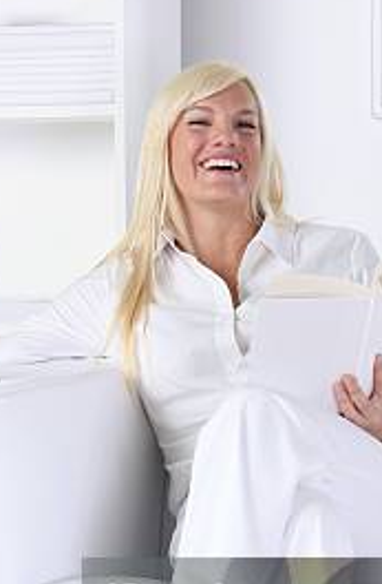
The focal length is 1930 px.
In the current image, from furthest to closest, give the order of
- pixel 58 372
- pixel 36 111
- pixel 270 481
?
pixel 36 111 > pixel 58 372 > pixel 270 481

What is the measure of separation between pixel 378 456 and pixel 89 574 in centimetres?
47

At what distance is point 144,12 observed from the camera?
11.8 ft

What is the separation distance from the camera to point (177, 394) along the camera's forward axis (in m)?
2.87

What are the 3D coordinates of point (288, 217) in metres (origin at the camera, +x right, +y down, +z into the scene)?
(0.15, -0.11, 2.99)

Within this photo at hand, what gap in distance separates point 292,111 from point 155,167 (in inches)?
33.3

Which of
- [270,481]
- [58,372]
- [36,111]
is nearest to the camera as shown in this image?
[270,481]

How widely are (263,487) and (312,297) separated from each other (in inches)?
10.0

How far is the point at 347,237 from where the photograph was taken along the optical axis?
9.90 ft

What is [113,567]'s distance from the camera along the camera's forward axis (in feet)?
8.98

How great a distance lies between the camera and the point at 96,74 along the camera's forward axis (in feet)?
11.8

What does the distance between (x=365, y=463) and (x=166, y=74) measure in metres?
1.42

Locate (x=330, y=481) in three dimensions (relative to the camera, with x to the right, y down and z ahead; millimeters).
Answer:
(173, 234, 2387)

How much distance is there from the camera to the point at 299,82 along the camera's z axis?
148 inches

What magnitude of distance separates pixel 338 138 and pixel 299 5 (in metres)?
0.27

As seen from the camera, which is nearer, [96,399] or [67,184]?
[96,399]

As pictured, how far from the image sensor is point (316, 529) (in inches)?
91.6

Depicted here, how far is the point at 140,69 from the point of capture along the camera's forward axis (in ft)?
11.7

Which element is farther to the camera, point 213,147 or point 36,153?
point 36,153

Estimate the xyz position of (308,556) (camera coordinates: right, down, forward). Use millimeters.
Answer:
(142, 319, 2322)

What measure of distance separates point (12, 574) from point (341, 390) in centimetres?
50

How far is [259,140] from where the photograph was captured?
299 centimetres

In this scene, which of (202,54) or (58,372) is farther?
(202,54)
